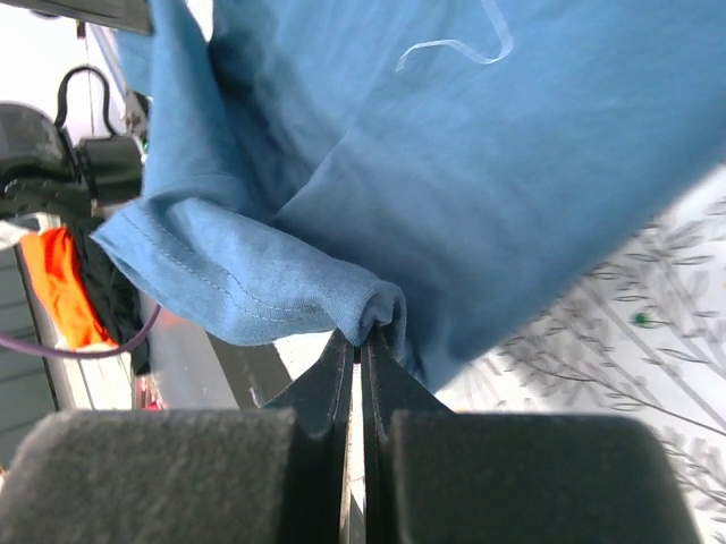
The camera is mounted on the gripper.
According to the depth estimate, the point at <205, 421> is 34 millimeters from the camera.
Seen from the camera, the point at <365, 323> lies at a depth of 116 millimeters.
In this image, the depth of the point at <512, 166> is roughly 130 millimeters.
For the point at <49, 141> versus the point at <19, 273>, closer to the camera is the point at <49, 141>.
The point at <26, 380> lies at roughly 1976 millimeters from the camera.
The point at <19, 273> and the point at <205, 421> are 2708 millimeters apart.
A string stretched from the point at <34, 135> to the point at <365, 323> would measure 374 millimeters.
